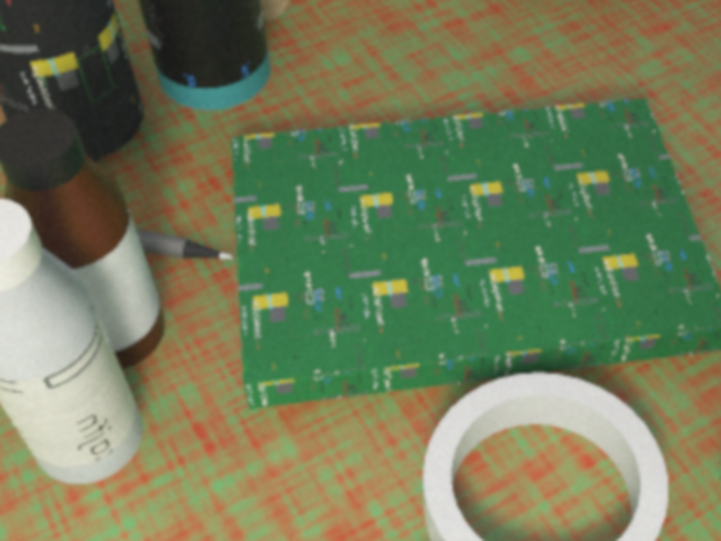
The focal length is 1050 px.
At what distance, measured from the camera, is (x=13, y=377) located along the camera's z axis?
1.255ft

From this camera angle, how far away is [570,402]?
0.43 m

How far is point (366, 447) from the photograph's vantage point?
1.473 ft

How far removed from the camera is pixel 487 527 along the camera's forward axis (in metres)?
0.42

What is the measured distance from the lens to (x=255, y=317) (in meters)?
0.47

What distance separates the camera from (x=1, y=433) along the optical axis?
1.522 feet

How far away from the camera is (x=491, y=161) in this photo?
0.52 meters
